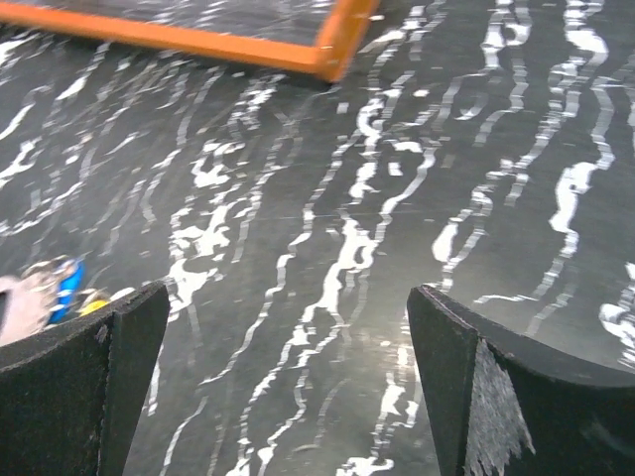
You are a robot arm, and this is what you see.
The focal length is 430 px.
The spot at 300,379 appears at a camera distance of 10.2 inches.
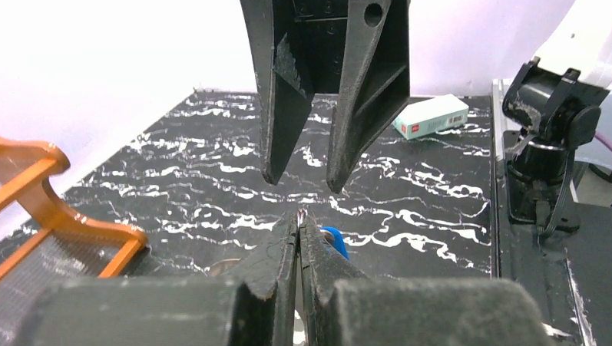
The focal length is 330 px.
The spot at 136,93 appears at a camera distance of 29.5 inches.
